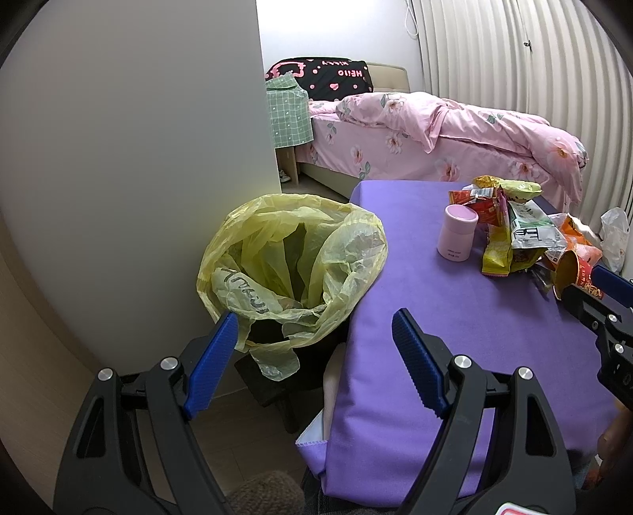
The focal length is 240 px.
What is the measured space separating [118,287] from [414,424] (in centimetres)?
45.0

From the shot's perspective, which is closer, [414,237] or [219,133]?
[219,133]

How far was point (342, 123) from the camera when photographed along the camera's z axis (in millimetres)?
1277

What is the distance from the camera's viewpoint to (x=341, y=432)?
0.153 m

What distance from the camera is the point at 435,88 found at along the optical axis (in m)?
2.147

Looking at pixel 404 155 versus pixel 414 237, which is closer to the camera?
pixel 414 237

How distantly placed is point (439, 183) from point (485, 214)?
255 mm

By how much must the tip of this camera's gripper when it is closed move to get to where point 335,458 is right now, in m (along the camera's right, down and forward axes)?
(0.016, 0.122, 0.007)

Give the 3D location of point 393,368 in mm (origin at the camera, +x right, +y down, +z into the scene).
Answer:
(68, 99, 185)

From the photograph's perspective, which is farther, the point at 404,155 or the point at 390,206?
the point at 404,155

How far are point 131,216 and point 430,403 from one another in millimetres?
392

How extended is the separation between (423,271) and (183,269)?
1.198 ft

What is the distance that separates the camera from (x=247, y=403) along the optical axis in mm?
626

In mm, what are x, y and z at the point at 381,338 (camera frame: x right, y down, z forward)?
(63, 80, 213)

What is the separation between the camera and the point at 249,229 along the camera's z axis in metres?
0.344

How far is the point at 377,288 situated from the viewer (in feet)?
0.866

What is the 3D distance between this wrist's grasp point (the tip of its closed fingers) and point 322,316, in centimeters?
12.6

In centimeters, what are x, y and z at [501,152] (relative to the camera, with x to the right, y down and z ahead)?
(60.0, -32.3, 55.4)

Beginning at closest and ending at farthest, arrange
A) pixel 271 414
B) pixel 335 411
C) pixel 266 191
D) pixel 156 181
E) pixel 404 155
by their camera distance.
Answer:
pixel 335 411 → pixel 156 181 → pixel 266 191 → pixel 271 414 → pixel 404 155

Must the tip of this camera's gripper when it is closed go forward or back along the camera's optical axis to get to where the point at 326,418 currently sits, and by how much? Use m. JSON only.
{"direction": "forward", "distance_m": 0.057}

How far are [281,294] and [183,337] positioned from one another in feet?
0.787

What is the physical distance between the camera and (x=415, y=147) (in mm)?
880

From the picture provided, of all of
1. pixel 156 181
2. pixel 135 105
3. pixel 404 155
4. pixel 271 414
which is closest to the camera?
pixel 135 105

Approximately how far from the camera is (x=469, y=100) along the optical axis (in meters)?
1.863

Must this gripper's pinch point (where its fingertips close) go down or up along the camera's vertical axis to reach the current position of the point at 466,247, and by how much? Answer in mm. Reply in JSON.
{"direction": "up", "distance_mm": 43}

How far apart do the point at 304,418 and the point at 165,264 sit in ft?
1.747

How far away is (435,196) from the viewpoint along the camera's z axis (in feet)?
1.466
